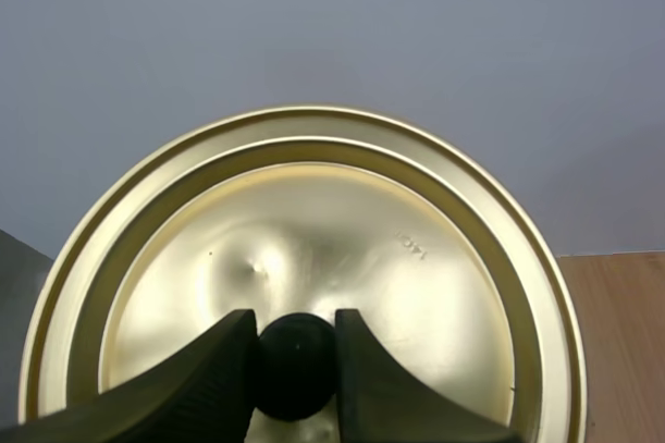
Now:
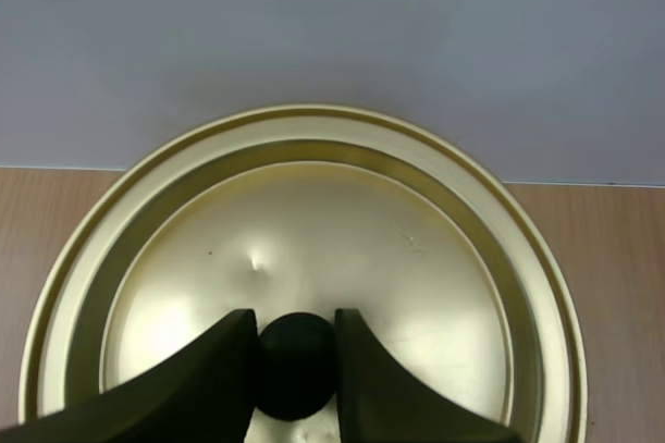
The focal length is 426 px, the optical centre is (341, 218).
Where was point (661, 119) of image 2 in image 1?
[567, 210]
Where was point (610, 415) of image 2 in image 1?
[592, 389]
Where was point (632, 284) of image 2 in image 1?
[595, 310]
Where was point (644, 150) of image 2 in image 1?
[573, 229]
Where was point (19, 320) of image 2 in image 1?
hidden
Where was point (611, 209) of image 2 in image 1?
[574, 268]
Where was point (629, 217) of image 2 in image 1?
[587, 272]
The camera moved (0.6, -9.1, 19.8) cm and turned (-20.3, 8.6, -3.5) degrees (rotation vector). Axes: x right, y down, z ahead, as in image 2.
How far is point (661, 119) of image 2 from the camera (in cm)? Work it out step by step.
Match in image 1: (567, 210)
Lens distortion: small
With the camera's turn undone = (567, 210) rotated by (20.3, -8.6, 3.5) degrees = (506, 70)
Disparity in x = 506 - 661 = -155 px
Pixels from centre = 506 - 341 = 165 px
Depth = (focal length · move right - pixels from centre · move ahead) / disparity = (426 · 0.6 - 165 · 19.8) / (-155) = (255.6 - 3267) / (-155) = -3011.4 / (-155) = 19.4 cm
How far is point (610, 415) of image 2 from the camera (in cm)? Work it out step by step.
Match in image 1: (592, 389)
Lens distortion: small
With the camera's turn undone = (592, 389) rotated by (20.3, -8.6, 3.5) degrees = (493, 235)
Disparity in y = 235 - 415 = -180 px
Pixels from centre = 235 - 218 = 17 px
Depth = (focal length · move down - pixels from centre · move ahead) / disparity = (426 · (-9.1) - 17 · 19.8) / (-180) = (-3876.6 - 336.6) / (-180) = -4213.2 / (-180) = 23.4 cm
